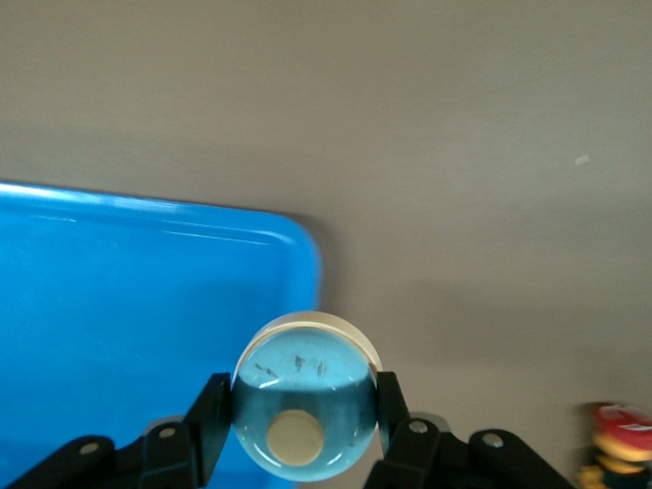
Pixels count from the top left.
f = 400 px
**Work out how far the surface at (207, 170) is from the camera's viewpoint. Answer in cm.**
Around 28.9 cm

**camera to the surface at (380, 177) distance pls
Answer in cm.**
Around 28.3 cm

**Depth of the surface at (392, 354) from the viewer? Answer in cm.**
Around 29.9 cm

